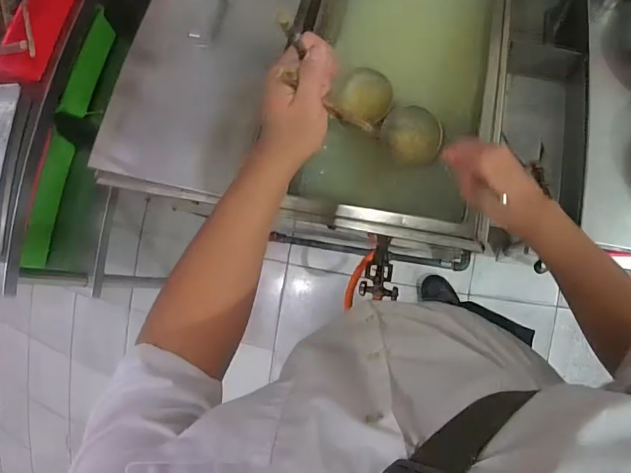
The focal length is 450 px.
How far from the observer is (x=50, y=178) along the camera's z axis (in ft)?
3.289

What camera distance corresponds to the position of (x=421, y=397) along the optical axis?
0.919 feet

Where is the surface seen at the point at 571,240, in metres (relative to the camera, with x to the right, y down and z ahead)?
(0.262, 0.007, 0.408)

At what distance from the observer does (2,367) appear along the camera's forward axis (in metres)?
1.671

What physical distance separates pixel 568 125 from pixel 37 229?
123.8cm

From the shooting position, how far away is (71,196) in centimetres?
105.4

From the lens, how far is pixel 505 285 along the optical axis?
1262mm

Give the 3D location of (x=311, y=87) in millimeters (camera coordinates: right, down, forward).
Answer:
(-5, -130, 381)

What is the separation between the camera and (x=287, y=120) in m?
0.384

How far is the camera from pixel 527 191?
444 mm

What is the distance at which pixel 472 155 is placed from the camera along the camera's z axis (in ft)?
1.557

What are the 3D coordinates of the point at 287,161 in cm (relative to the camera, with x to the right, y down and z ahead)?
(-2.5, -6.6, 39.6)

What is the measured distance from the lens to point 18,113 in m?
0.756
